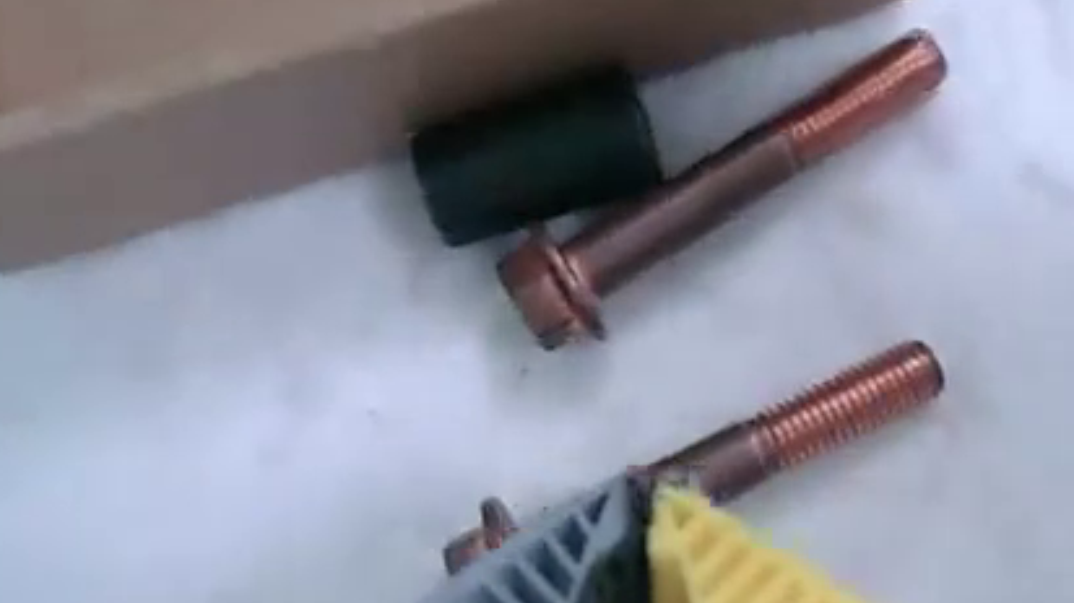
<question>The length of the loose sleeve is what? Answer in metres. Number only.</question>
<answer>0.042</answer>
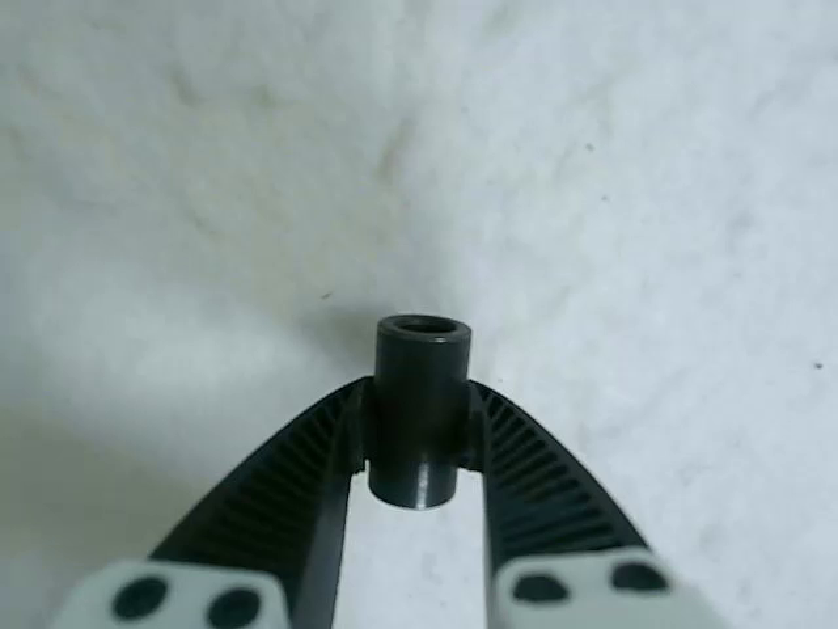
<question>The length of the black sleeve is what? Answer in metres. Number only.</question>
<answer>0.041</answer>
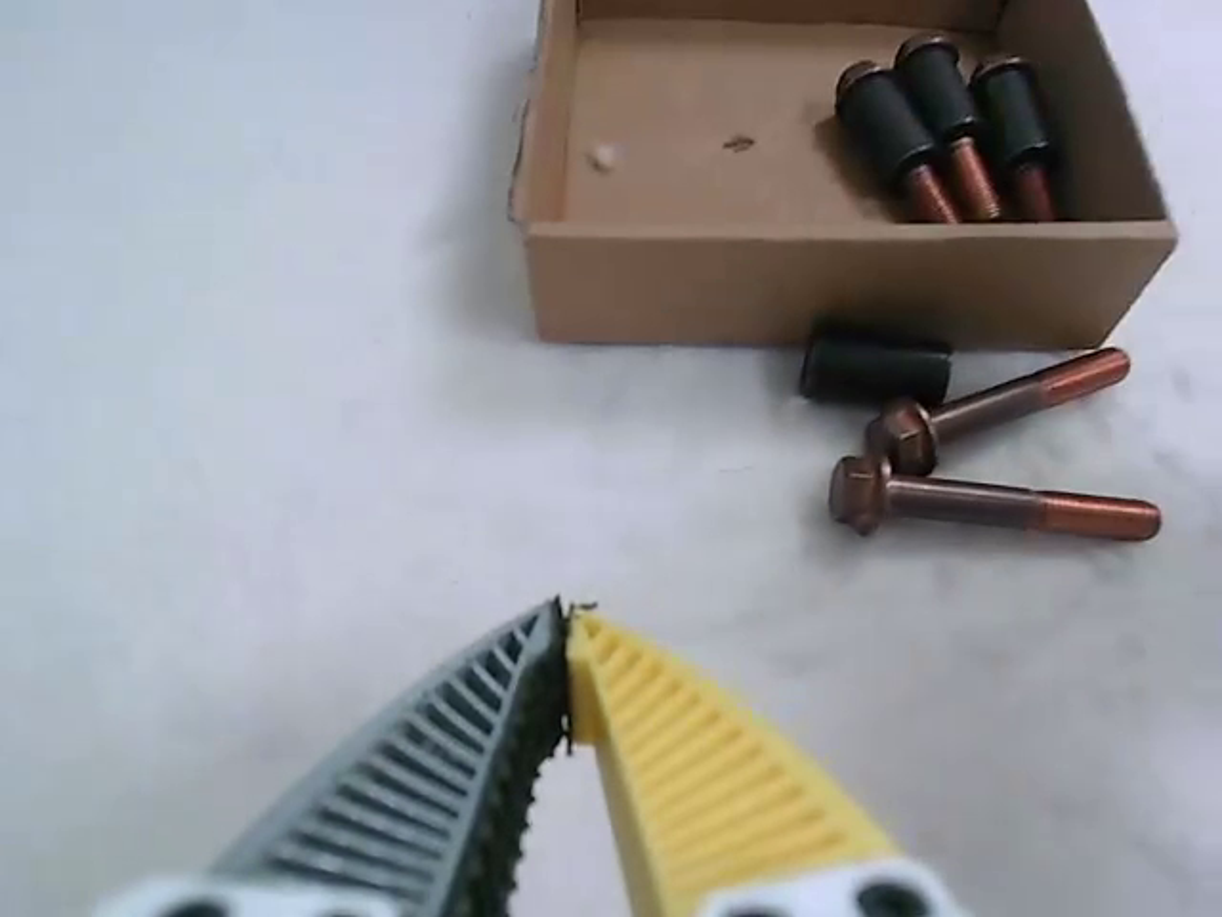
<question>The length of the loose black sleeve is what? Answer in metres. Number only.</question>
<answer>0.047</answer>
